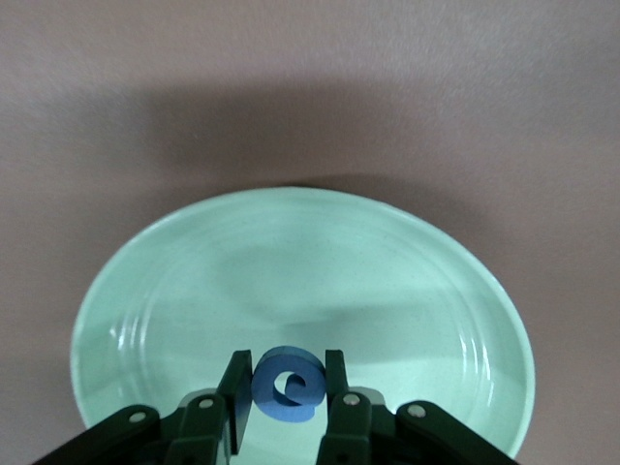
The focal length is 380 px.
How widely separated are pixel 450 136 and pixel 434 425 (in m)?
0.100

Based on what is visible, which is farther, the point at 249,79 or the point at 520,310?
the point at 520,310

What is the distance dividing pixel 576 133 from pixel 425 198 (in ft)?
0.194

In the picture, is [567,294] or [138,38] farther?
[567,294]

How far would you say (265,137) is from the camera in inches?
5.78

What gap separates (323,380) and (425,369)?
2.14 inches

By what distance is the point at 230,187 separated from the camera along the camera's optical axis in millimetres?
155

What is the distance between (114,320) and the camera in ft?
0.533

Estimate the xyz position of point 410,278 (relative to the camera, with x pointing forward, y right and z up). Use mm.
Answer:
(156, 41, -18)

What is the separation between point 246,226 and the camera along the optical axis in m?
0.151

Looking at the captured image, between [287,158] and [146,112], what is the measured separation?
5.8 centimetres

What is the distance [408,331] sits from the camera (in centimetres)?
16.6

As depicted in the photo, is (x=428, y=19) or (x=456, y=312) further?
(x=456, y=312)

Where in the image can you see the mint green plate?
[174,291]

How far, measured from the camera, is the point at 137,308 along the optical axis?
0.165 metres

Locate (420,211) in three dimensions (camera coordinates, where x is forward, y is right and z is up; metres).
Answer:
(0.154, 0.045, 0.009)

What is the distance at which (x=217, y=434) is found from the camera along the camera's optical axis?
9.8 cm

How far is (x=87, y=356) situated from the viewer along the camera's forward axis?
162 mm
